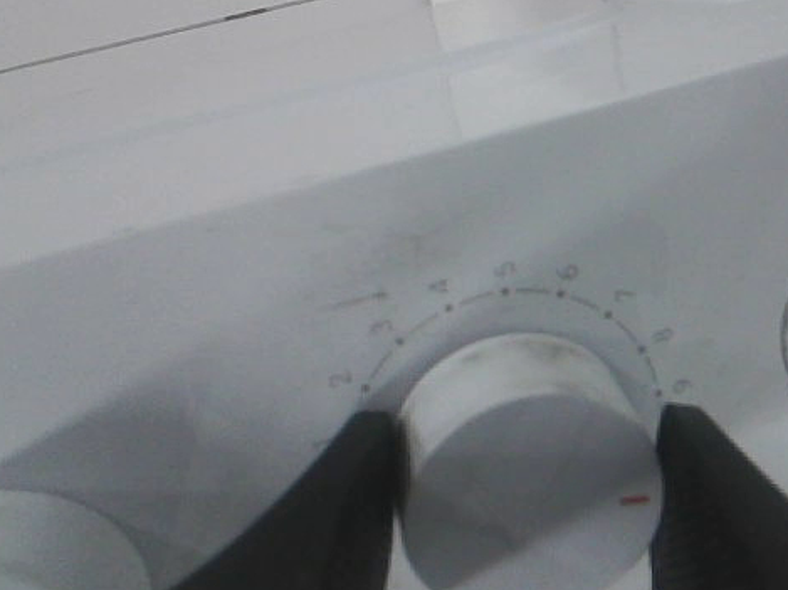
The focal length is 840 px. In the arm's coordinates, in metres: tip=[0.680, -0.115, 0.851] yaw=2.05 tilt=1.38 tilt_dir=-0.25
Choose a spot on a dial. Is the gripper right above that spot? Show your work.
Dial: at (520, 476)
Spot straight below the gripper: (517, 476)
Offset right in the picture ≈ 0.001 m
Offset up in the picture ≈ 0.013 m
Picture right, in the arm's axes = (cos(yaw), sin(yaw)) = (cos(2.05), sin(2.05)) = (-0.461, 0.887)
Picture up, in the arm's axes = (-sin(yaw), cos(yaw)) = (-0.887, -0.461)
Move = offset right * picture right + offset up * picture up = 0.001 * (-0.461, 0.887) + 0.013 * (-0.887, -0.461) = (-0.012, -0.005) m
New position = tip + move = (0.680, -0.115) + (-0.012, -0.005) = (0.668, -0.120) m
Length of the move = sqrt((-0.012)^2 + (-0.005)^2) = 0.013 m
Lined up (within 0.02 m)? 0.013 < 0.02, so yes
